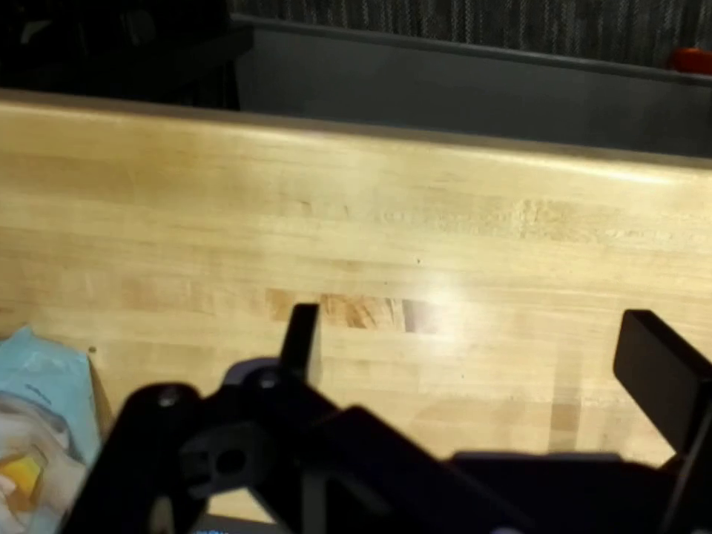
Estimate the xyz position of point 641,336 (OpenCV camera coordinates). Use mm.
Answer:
(77, 19, 144)

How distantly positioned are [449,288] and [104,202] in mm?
223

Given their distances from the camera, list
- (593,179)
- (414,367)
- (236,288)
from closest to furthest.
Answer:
(593,179), (236,288), (414,367)

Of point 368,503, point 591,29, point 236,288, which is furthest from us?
point 591,29

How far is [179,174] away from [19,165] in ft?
0.306

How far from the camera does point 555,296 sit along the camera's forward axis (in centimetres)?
35.8

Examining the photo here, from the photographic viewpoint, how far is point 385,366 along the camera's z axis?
1.264 ft

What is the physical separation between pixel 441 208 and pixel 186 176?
0.155 m

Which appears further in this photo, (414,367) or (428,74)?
(428,74)

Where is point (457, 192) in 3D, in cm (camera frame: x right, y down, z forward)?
(6.1, -4.5, 32.8)

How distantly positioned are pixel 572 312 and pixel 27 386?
35.6cm

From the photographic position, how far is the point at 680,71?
4.005 ft

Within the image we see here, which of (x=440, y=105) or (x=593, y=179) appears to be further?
(x=440, y=105)

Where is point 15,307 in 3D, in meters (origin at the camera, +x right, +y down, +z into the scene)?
(-0.227, 0.027, 0.371)

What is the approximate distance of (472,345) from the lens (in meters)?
0.376

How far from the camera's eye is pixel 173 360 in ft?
1.271

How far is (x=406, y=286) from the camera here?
1.171 ft

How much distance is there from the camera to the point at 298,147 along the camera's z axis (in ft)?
1.044

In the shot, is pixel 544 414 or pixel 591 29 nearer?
pixel 544 414

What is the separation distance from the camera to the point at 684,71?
47.76 inches

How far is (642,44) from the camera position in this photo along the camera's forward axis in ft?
3.919

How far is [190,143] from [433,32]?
3.403 feet

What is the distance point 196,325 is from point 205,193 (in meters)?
0.096
